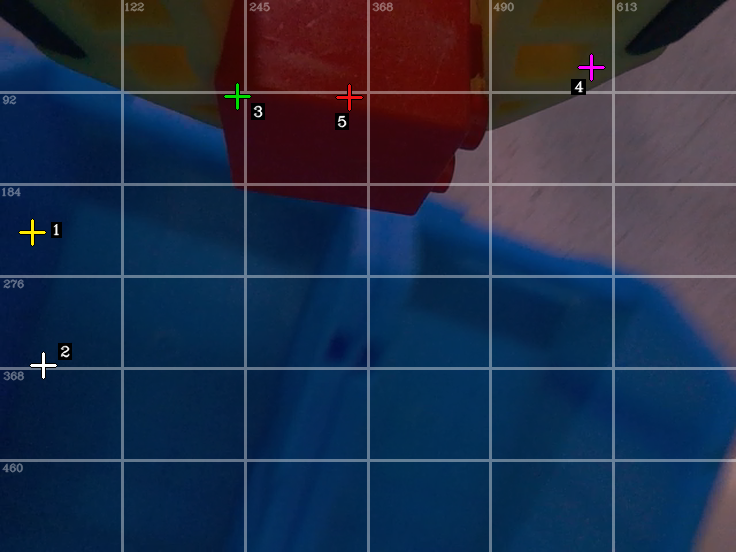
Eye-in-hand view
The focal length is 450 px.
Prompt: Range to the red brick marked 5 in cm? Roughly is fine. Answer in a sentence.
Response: Seen from the camera, the red brick marked 5 lies at a depth of 7 centimeters.

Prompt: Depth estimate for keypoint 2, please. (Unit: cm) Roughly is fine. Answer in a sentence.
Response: Keypoint 2 appears at a camera distance of 23 centimeters.

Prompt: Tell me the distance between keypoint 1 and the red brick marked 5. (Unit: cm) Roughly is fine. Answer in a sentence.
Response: Between keypoint 1 and the red brick marked 5, the distance is 20 centimeters.

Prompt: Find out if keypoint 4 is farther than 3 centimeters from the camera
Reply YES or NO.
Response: YES.

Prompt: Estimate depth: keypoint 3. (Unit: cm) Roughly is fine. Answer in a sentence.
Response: The image puts keypoint 3 at a depth of 7 centimeters.

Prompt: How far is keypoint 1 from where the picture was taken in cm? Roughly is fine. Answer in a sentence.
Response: The image puts keypoint 1 at a depth of 20 centimeters.

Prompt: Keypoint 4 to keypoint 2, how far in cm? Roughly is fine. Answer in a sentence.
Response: Between keypoint 4 and keypoint 2, the distance is 27 centimeters.

